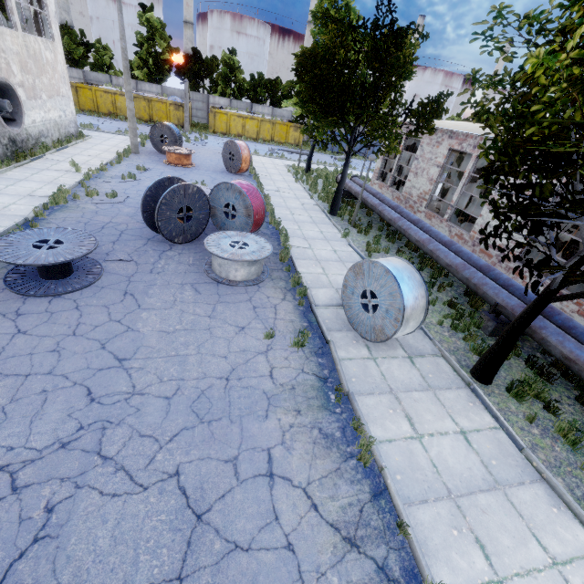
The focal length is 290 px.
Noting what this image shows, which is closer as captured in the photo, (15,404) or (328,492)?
(328,492)

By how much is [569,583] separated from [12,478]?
7.72m

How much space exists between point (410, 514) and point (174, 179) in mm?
10679

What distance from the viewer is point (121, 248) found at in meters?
9.37

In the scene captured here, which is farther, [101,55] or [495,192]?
[101,55]

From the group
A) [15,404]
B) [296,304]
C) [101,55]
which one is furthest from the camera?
[101,55]

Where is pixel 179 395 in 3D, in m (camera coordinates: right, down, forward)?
(-2.07, 1.91, 5.38)

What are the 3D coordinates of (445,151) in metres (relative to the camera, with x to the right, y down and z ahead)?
(7.91, -7.25, 15.02)

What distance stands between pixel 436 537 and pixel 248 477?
2.84 metres

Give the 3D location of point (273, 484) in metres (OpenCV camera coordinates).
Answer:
(-0.28, 2.90, 4.41)

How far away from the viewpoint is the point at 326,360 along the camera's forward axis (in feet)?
22.2

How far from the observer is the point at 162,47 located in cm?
3712

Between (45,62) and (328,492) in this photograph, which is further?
(45,62)

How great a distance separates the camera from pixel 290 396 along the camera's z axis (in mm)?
5777

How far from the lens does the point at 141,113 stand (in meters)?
32.8

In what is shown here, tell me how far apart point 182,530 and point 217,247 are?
6.60 meters

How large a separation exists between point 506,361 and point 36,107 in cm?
2516

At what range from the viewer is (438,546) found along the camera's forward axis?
4113 millimetres

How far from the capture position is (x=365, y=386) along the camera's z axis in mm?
6320

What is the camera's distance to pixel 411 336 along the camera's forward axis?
8.06 metres

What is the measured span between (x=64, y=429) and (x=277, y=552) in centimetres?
366

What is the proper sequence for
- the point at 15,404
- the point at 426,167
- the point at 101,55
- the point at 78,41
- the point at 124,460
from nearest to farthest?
the point at 124,460 → the point at 15,404 → the point at 426,167 → the point at 78,41 → the point at 101,55

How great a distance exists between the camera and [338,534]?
13.2ft
